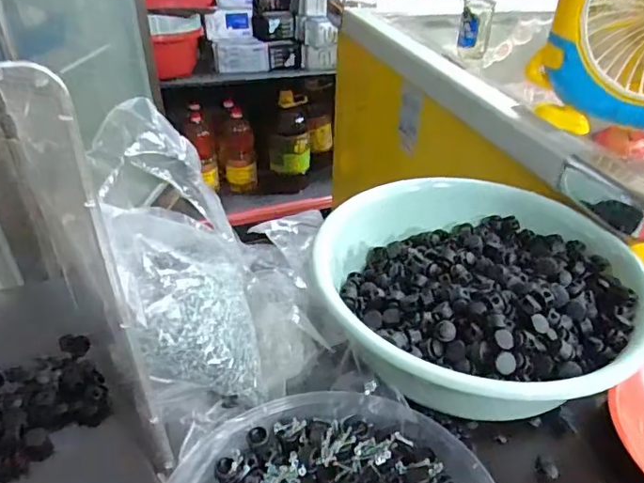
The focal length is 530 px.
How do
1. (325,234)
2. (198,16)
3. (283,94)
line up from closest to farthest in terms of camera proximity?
(325,234)
(198,16)
(283,94)

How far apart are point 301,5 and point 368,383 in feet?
5.530

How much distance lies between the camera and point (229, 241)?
489 millimetres

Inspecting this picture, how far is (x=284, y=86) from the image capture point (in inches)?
74.71

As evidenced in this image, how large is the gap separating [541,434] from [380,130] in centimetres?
97.8

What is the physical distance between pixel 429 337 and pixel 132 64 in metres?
1.192

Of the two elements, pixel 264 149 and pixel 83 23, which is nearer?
pixel 83 23

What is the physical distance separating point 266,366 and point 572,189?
15.15 inches

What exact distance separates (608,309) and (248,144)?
168.0 centimetres

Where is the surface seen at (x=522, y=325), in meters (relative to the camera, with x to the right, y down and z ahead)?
(0.160, 0.067, 0.413)

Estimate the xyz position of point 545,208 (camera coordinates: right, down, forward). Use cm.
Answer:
(23.9, -3.6, 55.8)

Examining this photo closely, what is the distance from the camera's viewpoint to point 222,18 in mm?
1787

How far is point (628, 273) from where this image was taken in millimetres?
475

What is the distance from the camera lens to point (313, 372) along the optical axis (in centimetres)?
46.9

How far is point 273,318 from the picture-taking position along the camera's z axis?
19.56 inches

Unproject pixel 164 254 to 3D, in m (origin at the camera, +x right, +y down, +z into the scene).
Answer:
(-0.119, 0.010, 0.413)

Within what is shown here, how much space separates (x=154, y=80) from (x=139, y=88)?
1.79 inches

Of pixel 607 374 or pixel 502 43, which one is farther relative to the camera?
pixel 502 43

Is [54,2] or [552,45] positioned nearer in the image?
[552,45]

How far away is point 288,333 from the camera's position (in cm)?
48.7

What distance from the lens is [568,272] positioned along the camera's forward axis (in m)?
0.479

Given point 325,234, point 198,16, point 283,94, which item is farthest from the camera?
point 283,94

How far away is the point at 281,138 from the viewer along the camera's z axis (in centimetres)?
197.8
